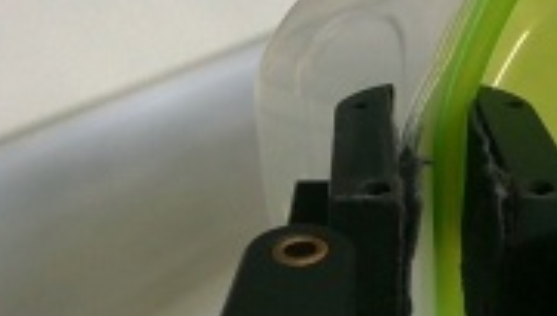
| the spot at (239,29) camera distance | 31.2cm |
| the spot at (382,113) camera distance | 9.9cm |
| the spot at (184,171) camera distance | 28.0cm |
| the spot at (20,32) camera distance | 26.9cm |
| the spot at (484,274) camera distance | 8.3cm |
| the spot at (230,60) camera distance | 31.7cm |
